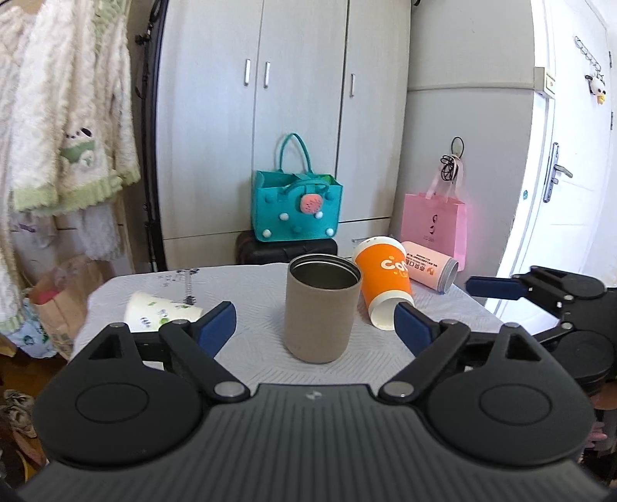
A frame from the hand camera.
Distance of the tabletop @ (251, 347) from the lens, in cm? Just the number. 30.5
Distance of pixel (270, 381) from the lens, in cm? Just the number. 26.2
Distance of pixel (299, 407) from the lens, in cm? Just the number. 5.1
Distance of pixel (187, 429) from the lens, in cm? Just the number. 4.1
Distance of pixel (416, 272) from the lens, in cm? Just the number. 45.7
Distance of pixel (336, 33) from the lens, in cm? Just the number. 91.1
